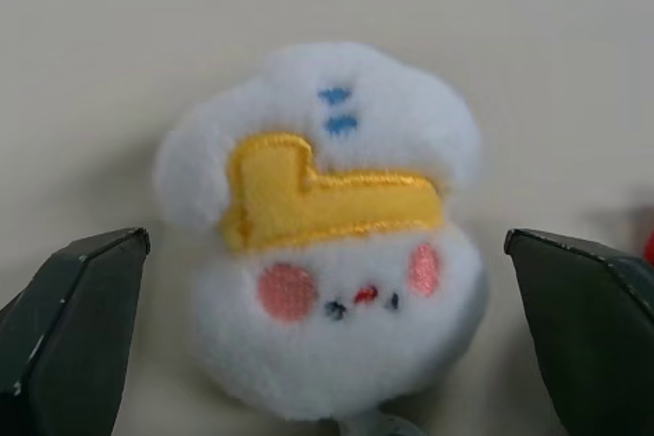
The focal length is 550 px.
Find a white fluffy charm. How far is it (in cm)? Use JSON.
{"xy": [338, 298], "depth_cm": 8.4}
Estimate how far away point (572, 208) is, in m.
0.117
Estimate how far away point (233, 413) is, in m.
0.096
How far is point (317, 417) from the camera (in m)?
0.087
